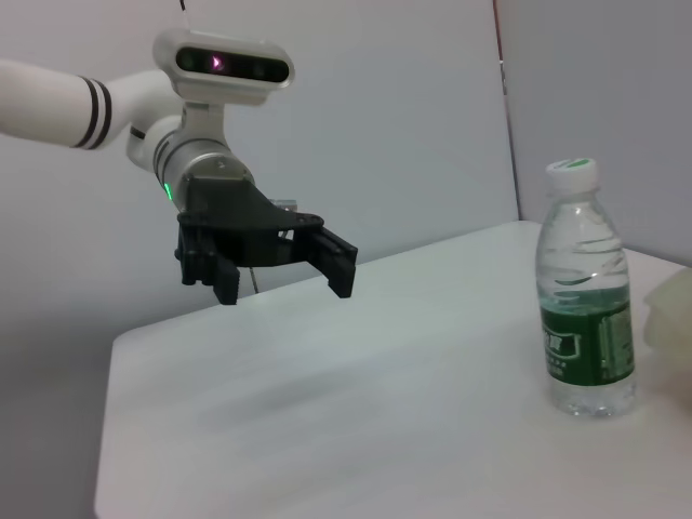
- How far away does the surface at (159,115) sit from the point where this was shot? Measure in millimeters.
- 504 millimetres
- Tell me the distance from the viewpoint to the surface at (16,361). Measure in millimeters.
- 836 millimetres
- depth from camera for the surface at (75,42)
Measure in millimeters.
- 767 millimetres
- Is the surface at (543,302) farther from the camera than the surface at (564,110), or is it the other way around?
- The surface at (564,110)
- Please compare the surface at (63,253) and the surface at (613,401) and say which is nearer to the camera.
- The surface at (613,401)
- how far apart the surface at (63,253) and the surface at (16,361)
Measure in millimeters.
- 152 millimetres
